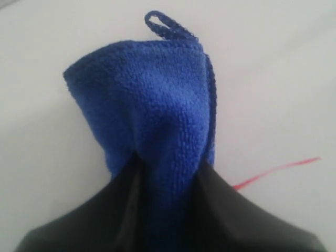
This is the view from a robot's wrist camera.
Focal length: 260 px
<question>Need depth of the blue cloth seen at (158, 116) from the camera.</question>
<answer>3.9 inches</answer>
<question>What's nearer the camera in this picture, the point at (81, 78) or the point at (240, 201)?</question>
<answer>The point at (240, 201)</answer>
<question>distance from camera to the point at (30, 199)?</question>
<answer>5.7 inches</answer>
